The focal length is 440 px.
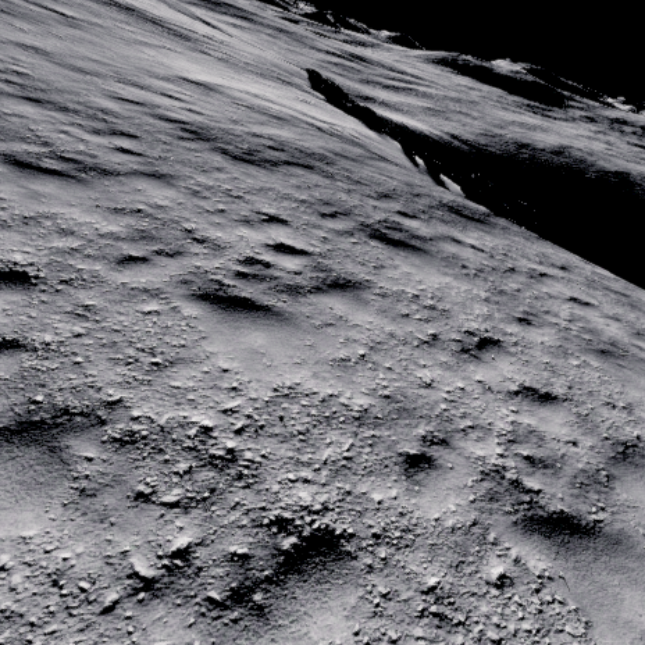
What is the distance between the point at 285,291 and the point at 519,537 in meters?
3.86

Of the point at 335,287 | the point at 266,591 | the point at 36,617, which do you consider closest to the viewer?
the point at 36,617

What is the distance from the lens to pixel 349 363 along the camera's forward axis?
500 cm

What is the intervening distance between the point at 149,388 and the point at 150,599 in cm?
177

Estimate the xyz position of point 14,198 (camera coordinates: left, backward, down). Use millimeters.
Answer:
(4021, -6144, -1635)

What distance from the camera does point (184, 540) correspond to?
2.99 meters

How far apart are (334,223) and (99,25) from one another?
1852cm

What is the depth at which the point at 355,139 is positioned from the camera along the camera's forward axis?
17086 mm

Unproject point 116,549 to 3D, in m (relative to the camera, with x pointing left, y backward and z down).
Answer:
(1.28, -2.85, 1.42)

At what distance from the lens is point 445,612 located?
9.74 ft

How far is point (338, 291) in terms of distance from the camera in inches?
249

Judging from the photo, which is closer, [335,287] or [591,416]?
[591,416]

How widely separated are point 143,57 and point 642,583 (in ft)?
66.8

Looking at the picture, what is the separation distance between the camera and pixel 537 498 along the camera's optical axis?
4006mm

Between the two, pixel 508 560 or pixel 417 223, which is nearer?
pixel 508 560

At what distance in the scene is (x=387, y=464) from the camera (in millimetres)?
3914

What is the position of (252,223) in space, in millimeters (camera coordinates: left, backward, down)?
(1138, -7478, -1647)

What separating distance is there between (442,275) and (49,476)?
6.37 m

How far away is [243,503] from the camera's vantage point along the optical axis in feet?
10.8

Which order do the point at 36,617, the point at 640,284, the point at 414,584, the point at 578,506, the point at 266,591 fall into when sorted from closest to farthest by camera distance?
1. the point at 36,617
2. the point at 266,591
3. the point at 414,584
4. the point at 578,506
5. the point at 640,284

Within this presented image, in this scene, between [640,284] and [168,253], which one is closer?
[168,253]

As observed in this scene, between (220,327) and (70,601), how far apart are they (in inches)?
112

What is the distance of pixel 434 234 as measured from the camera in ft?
31.2
